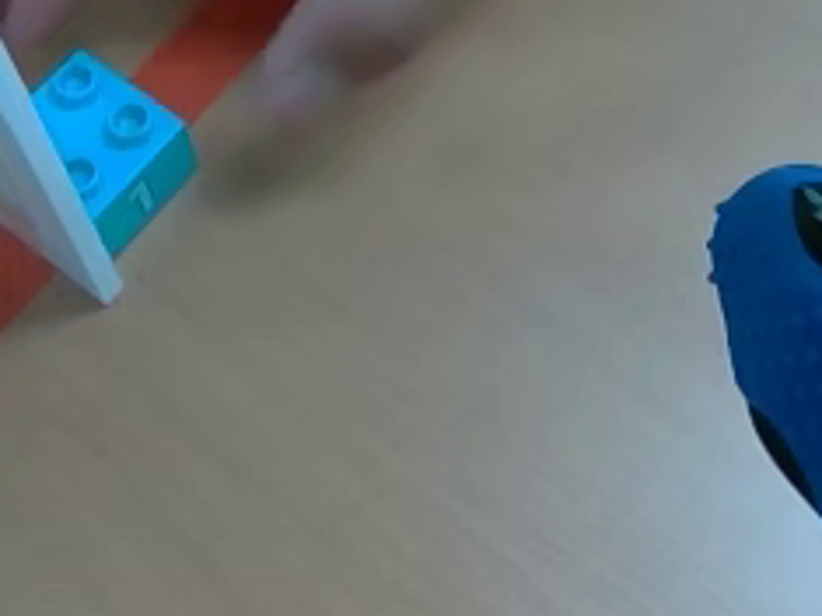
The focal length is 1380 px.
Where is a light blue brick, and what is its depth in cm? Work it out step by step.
Pixel: (131, 155)
Endpoints: (77, 53), (157, 212)
Size in the image = √((157 - 77)² + (212 - 53)²) = 178 px
True size ≈ 4.0 cm
Distance = focal length × true size / size in the image = 1380 × 4.0 / 178 = 31.0 cm
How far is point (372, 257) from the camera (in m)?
0.29
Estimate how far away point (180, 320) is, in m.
0.29
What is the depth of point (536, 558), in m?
0.26
